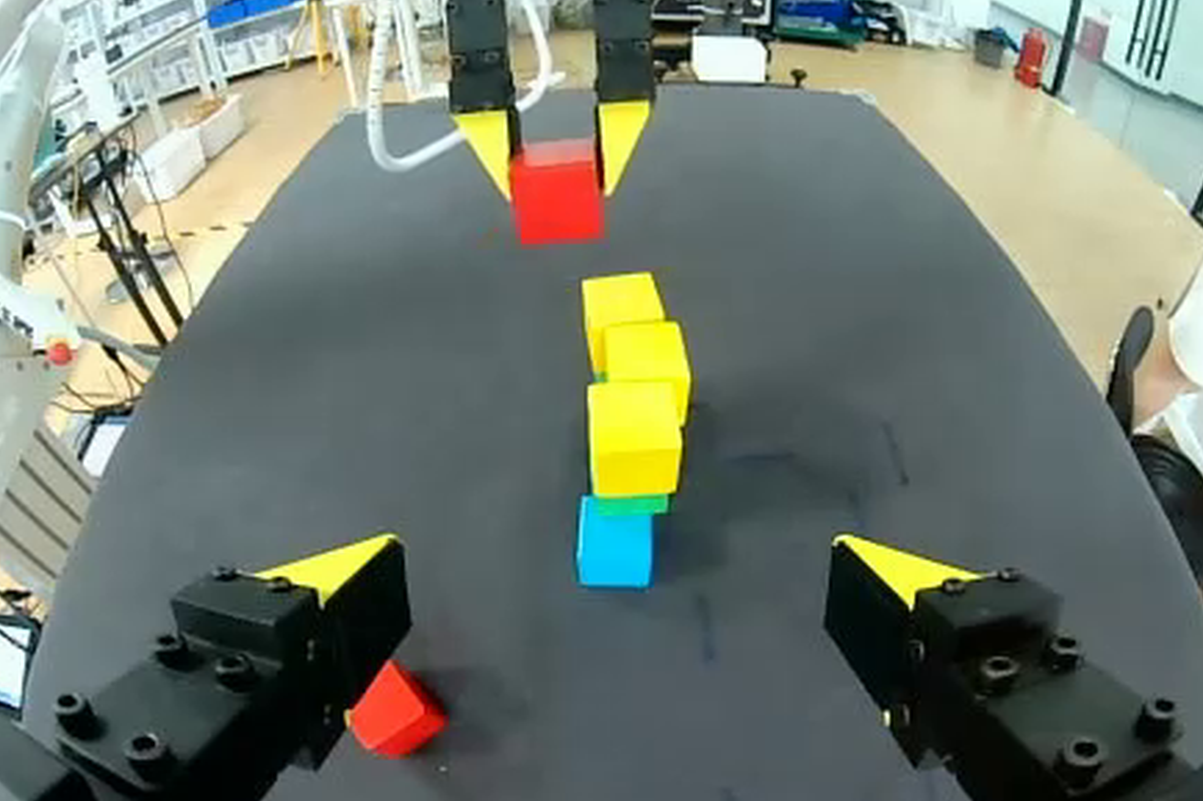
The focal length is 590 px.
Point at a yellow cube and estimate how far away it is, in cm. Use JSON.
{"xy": [636, 436], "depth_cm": 19.3}
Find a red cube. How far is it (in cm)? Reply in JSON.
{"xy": [555, 178], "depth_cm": 19.9}
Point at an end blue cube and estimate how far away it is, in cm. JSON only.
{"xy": [611, 541], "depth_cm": 22.9}
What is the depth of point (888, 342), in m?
0.352
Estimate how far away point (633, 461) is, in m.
0.196
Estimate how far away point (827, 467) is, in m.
0.287
